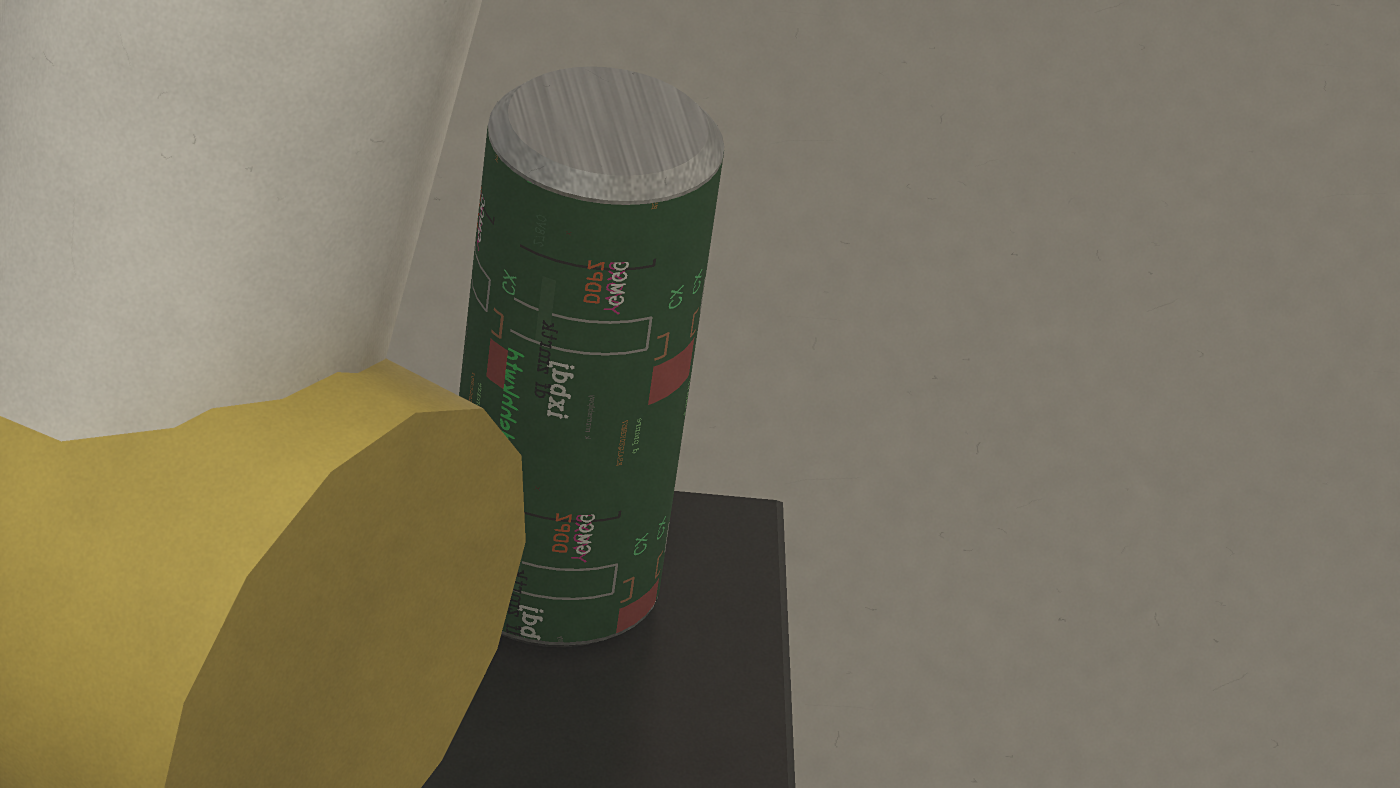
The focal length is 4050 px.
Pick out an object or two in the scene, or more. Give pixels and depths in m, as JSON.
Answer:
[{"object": "can", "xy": [590, 331], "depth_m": 0.902}]

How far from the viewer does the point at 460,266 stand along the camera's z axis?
247.1 cm

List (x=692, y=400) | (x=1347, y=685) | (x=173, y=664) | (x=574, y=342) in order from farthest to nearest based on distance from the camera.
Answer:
(x=692, y=400)
(x=1347, y=685)
(x=574, y=342)
(x=173, y=664)

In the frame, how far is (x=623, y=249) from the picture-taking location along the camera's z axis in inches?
35.04

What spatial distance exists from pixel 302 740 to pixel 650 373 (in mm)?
247

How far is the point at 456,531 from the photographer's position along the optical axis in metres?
0.699

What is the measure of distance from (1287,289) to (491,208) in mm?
1713

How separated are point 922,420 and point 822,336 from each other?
0.316ft

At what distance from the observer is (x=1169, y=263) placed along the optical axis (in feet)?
8.433

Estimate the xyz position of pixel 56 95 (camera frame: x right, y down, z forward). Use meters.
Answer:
(-0.103, -0.048, 0.647)

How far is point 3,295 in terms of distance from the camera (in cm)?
66.1

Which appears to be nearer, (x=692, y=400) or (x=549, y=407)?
(x=549, y=407)

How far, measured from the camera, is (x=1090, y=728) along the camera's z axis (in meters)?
2.187

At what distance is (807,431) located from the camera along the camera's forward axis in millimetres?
2376

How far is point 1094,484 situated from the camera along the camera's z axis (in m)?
2.368

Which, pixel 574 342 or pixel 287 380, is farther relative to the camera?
pixel 574 342

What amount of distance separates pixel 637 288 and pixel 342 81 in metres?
0.258

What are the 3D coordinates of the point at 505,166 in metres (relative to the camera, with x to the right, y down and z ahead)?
(-0.043, -0.050, 0.891)
